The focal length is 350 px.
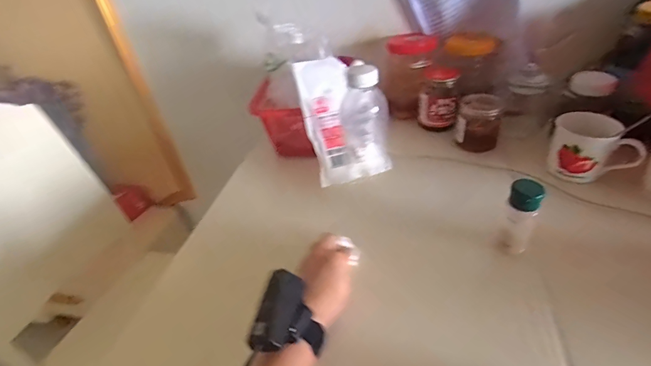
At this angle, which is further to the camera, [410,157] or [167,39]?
[167,39]

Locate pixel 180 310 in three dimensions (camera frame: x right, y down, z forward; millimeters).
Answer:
(-205, 180, 498)

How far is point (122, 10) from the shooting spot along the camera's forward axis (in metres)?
0.880

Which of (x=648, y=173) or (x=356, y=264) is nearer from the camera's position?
(x=356, y=264)

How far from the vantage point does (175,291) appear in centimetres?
50.5

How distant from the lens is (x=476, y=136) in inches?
25.80

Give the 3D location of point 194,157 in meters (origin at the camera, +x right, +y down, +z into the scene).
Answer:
(-0.396, -0.077, 1.063)

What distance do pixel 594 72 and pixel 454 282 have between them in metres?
0.575

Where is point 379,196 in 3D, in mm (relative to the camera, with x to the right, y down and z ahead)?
(87, 22, 574)

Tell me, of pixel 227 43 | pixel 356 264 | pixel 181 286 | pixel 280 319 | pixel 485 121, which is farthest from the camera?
pixel 227 43

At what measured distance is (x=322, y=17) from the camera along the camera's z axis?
765 millimetres

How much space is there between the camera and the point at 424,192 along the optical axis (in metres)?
0.577

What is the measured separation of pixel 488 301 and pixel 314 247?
0.706 feet

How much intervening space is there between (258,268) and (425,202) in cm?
27.7

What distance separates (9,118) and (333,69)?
67.1cm

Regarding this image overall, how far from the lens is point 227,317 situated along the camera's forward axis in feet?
1.661

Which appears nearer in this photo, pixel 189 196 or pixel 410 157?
pixel 410 157

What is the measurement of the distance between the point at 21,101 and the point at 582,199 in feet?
4.321

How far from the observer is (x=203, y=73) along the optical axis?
0.941 metres

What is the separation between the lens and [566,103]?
2.238 feet

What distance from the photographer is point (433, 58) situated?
2.545 feet

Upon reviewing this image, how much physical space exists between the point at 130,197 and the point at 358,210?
1.033 m

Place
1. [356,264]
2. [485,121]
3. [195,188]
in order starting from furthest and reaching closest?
[195,188] → [485,121] → [356,264]
